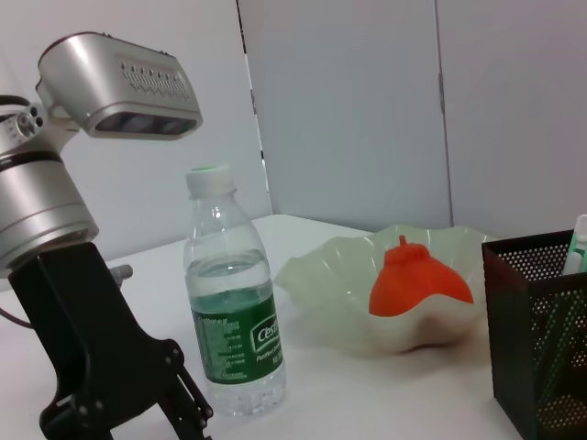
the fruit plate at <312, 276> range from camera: 22.1 in.
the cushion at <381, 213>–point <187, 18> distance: Can't see any cushion.
